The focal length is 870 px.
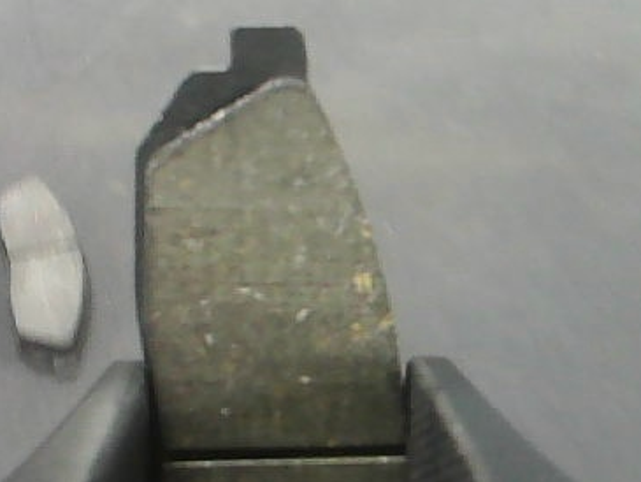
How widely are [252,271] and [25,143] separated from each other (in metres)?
0.365

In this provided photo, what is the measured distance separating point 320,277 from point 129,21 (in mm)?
459

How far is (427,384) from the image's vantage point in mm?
110

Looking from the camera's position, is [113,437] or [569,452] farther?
[569,452]

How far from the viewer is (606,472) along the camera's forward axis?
391mm

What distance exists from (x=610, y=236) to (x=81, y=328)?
28.8 centimetres

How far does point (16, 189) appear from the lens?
1.412 ft

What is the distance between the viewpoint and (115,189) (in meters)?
0.458

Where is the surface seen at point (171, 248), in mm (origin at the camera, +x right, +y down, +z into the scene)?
(-25, 1, 144)

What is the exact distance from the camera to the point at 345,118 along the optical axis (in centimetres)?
52.4

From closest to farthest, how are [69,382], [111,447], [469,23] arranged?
[111,447] → [69,382] → [469,23]

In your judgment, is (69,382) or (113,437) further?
(69,382)

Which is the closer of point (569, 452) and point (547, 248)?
point (569, 452)

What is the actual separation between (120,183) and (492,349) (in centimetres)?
21.1

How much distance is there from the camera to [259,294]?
0.469ft

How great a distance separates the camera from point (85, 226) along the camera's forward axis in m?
0.437

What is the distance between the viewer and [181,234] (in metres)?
0.145

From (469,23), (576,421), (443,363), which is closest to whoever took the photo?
(443,363)

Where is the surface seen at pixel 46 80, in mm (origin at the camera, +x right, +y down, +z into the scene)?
(-164, -96, 509)

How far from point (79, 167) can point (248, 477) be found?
356 millimetres

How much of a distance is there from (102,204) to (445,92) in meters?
0.234

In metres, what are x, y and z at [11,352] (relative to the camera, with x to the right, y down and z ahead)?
(-0.137, 0.049, 0.382)

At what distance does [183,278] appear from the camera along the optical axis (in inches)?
5.62
